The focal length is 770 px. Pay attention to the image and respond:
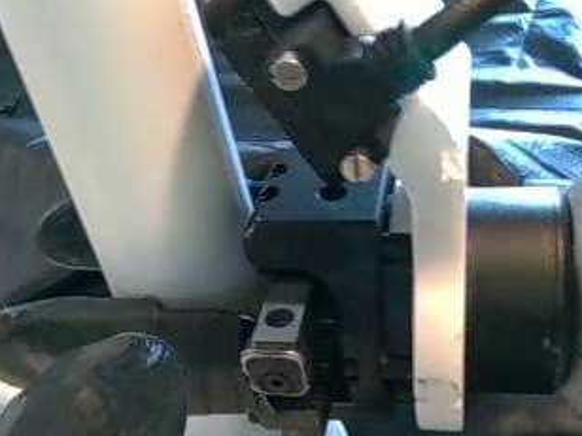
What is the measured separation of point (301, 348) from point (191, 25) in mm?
69

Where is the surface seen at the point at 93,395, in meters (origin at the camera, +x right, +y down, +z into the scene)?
(-0.020, 0.018, 0.079)

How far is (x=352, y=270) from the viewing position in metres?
0.159

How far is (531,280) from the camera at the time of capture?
6.22 inches

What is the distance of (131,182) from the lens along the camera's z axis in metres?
0.166

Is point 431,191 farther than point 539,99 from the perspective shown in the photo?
No

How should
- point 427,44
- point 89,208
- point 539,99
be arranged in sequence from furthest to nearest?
point 539,99 → point 89,208 → point 427,44

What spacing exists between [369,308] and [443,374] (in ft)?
0.068

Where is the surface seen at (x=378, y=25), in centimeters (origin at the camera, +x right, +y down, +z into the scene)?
(1.5, -3.2, 13.1)

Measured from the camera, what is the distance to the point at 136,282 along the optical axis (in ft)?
0.586

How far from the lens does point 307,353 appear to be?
15.6 cm

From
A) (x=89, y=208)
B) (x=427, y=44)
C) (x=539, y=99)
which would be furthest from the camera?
(x=539, y=99)

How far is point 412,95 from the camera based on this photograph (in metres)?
0.136

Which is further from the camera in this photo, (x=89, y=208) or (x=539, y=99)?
(x=539, y=99)

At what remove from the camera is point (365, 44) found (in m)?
0.132

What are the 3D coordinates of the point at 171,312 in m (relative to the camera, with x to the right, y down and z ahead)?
(-0.027, 0.022, 0.175)

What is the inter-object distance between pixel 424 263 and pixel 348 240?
1.6 cm

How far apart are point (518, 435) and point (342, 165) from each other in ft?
0.489

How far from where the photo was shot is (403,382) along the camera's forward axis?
0.557 ft

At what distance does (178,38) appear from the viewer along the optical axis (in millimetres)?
158

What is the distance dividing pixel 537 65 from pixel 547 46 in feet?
0.069

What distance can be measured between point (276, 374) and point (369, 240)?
33mm

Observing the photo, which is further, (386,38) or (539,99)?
(539,99)
